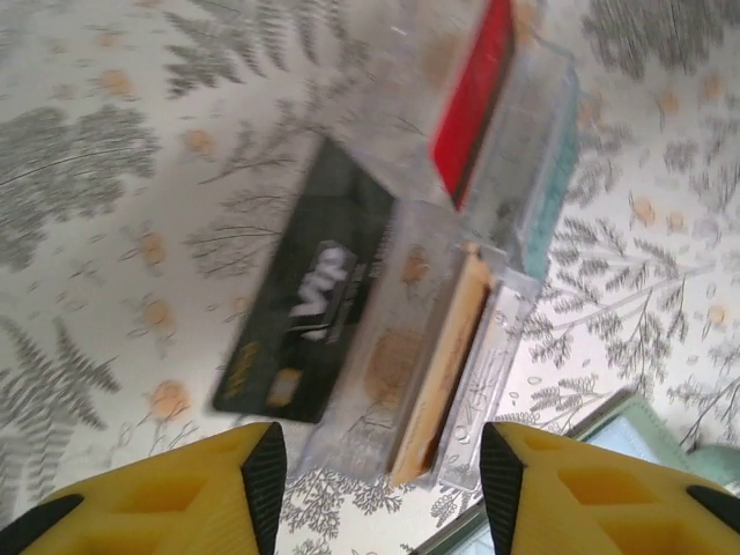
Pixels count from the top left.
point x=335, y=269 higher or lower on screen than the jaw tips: Higher.
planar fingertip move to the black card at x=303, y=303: Left by 2.4 centimeters and up by 0.3 centimeters.
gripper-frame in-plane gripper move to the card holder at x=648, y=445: Right by 13.5 centimeters and down by 10.0 centimeters.
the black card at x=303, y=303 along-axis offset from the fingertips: 5.4 centimeters.
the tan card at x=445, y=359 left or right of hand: Right.
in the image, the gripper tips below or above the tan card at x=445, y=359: Below.
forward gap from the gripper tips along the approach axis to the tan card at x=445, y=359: 6.9 centimeters.
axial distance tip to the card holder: 9.5 centimeters.
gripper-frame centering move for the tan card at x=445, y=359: Right by 2.5 centimeters and down by 2.9 centimeters.
